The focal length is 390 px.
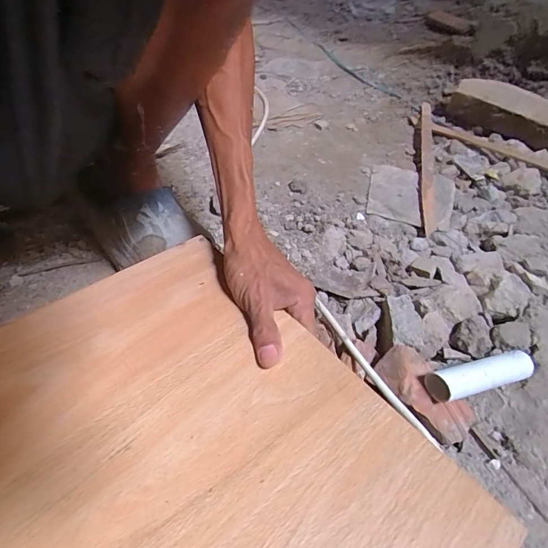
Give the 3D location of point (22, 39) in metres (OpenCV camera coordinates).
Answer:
(-0.156, -0.145, 0.240)

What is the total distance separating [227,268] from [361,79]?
0.849 m

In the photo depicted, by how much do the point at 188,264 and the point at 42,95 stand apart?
20.0 centimetres

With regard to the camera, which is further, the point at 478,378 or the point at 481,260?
the point at 481,260

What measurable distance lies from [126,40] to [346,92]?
2.754 feet

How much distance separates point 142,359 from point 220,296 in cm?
9.8

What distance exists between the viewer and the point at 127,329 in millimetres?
358

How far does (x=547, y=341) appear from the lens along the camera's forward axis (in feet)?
1.511

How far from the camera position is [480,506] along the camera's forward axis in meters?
0.276

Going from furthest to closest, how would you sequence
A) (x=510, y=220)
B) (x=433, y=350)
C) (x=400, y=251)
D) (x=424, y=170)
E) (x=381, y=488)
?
(x=424, y=170)
(x=510, y=220)
(x=400, y=251)
(x=433, y=350)
(x=381, y=488)

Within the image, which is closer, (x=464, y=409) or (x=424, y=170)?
(x=464, y=409)

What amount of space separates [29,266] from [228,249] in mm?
313

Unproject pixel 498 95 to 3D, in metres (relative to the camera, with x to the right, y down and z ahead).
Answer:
(0.517, -0.413, 0.894)

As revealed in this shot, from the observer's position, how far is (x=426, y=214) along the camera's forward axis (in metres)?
0.647

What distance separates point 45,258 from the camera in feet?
1.766

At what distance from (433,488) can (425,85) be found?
0.967 metres

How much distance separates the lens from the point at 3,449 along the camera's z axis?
0.275 meters

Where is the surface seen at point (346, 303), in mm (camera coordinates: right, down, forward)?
(96, 39, 516)

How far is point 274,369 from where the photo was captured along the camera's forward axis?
34.0cm

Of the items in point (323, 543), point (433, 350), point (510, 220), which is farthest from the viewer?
point (510, 220)

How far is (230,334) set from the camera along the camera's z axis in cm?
36.4

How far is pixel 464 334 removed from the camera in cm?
47.8
